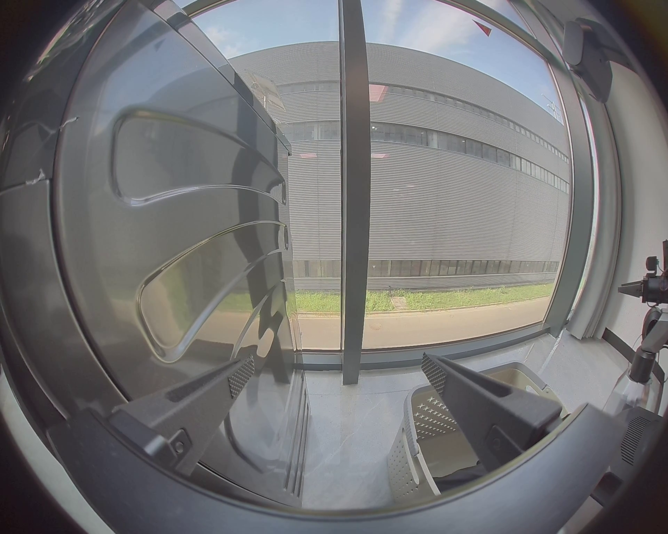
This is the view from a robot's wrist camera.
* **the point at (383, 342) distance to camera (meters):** 0.857
